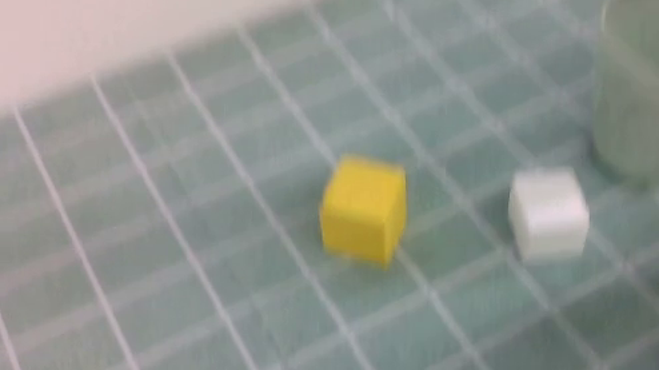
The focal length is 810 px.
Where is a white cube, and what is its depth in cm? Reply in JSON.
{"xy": [547, 209], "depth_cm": 42.0}
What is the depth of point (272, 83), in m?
0.531
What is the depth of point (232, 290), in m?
0.430
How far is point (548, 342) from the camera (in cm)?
41.0
